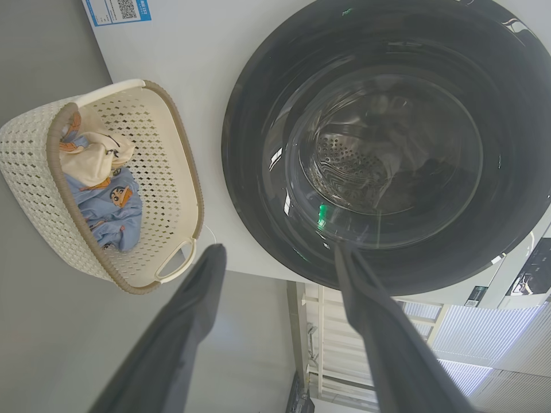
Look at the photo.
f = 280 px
> If I drew a straight line from pixel column 450, row 358 to pixel column 348, row 109, how long would it be, in inches? Answer in JSON.
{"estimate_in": 87.7}
> What's the distance to pixel column 200, row 182 from the camera position, in inches? Answer in JSON.
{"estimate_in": 21.1}
> distance from camera to pixel column 241, row 295, in inches? Answer in JSON.
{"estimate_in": 44.0}
> Depth estimate for pixel column 348, row 109, please. Measure in inches. Answer in JSON.
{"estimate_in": 16.8}
